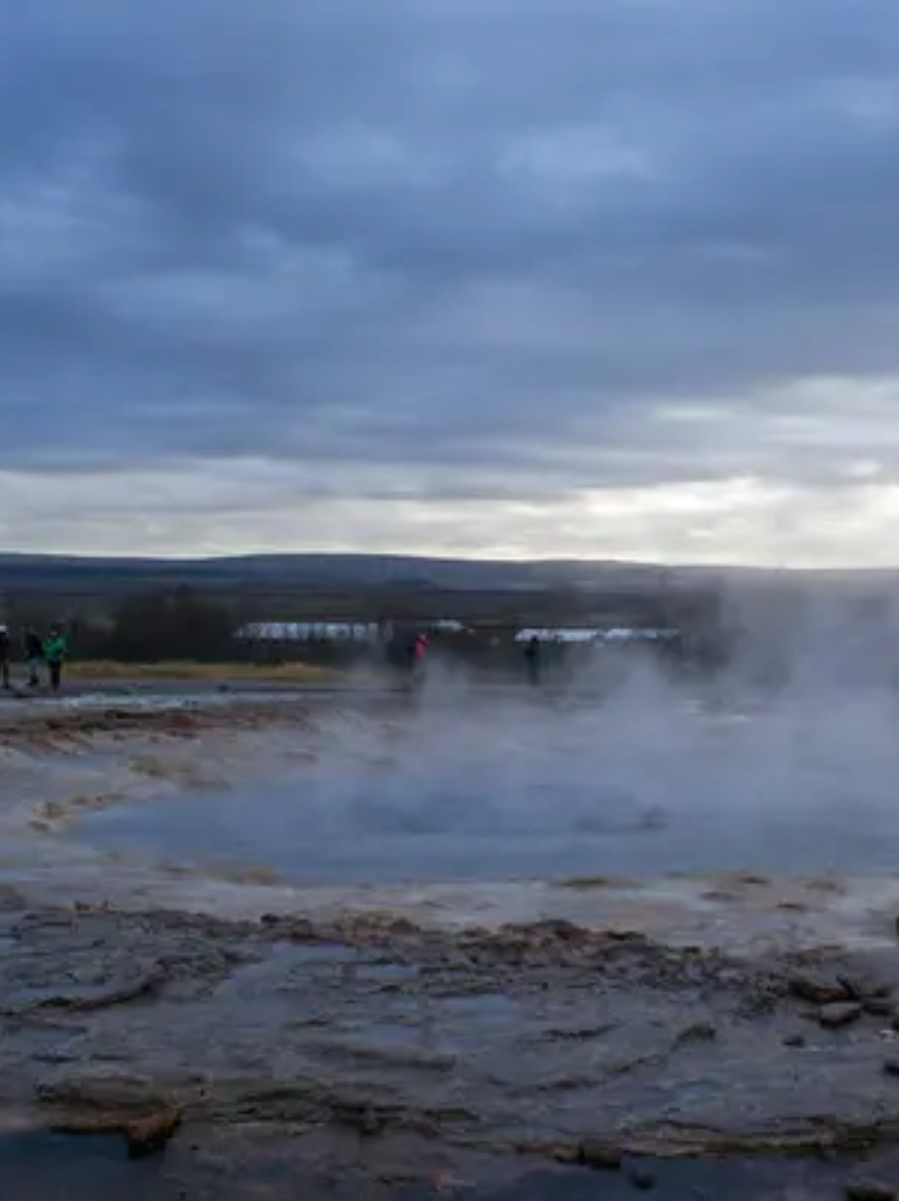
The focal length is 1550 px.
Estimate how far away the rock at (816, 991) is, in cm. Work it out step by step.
Edges: (785, 984), (855, 997)
Physical span ≈ 30.6 cm
Apparent span = √((855 − 785)² + (997 − 984)²) = 71 px
Depth = focal length × physical span ÷ apparent span = 1550 × 30.6 ÷ 71 = 668.0 cm
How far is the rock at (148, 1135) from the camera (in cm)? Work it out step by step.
Edges: (123, 1138), (182, 1115)
Physical span ≈ 20.3 cm
Apparent span = √((182 − 123)² + (1138 − 1115)²) = 63 px
Depth = focal length × physical span ÷ apparent span = 1550 × 20.3 ÷ 63 = 499.4 cm
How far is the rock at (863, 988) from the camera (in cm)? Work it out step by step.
Edges: (839, 983), (897, 986)
Physical span ≈ 25.5 cm
Apparent span = √((897 − 839)² + (986 − 983)²) = 58 px
Depth = focal length × physical span ÷ apparent span = 1550 × 25.5 ÷ 58 = 681.5 cm
